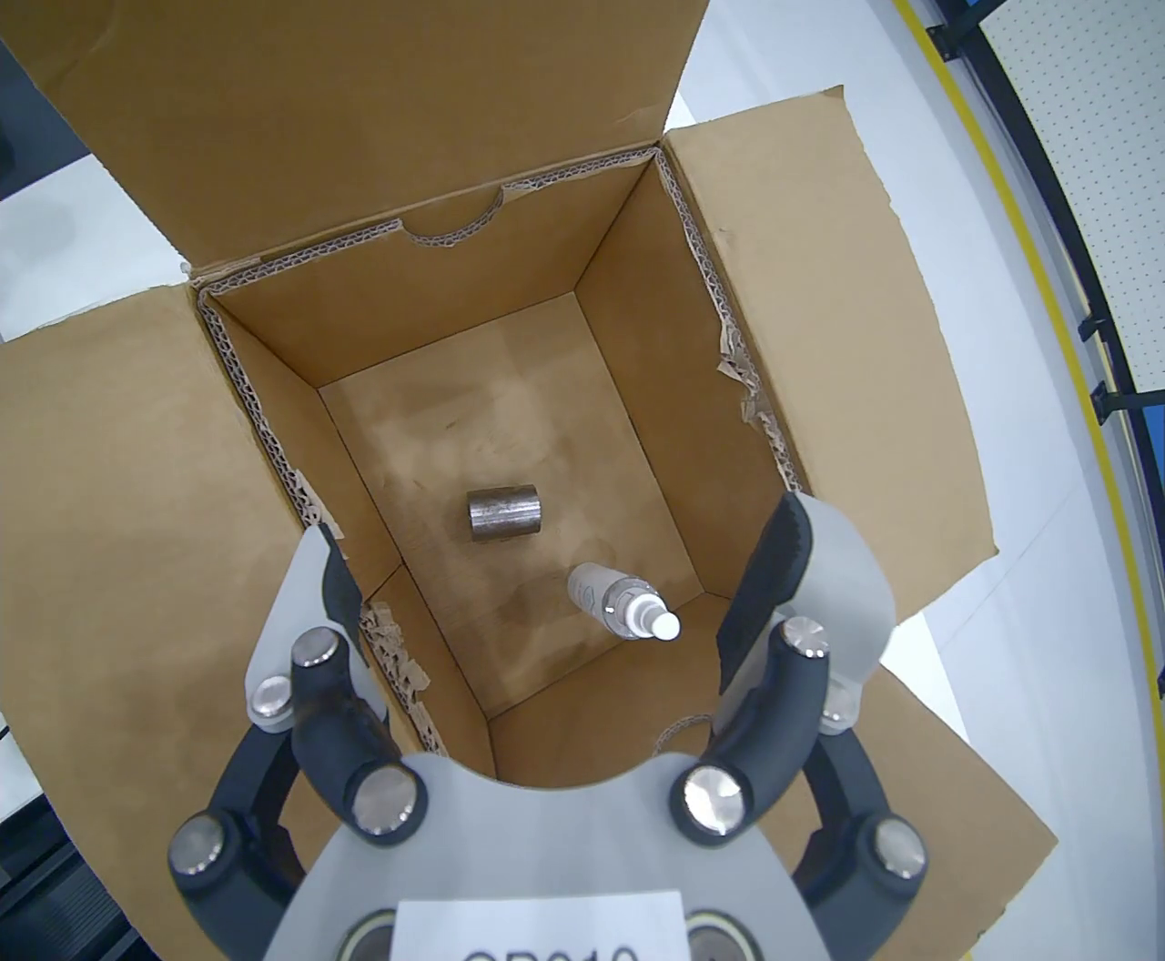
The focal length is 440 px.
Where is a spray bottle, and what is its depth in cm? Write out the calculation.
Position in the image: (619, 605)
Edges: (606, 627), (642, 580)
Apparent size = √((642 − 606)² + (627 − 580)²) = 59 px
Physical size ≈ 3.6 cm
Distance from the camera = focal length × physical size ÷ apparent size = 440 × 3.6 ÷ 59 = 26.8 cm
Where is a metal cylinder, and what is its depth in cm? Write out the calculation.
Position in the image: (505, 513)
Edges: (469, 517), (542, 509)
Apparent size = √((542 − 469)² + (517 − 509)²) = 73 px
Physical size ≈ 5.2 cm
Distance from the camera = focal length × physical size ÷ apparent size = 440 × 5.2 ÷ 73 = 31.3 cm
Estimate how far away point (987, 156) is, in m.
1.366
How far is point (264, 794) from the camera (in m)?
0.075
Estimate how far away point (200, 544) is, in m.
0.165
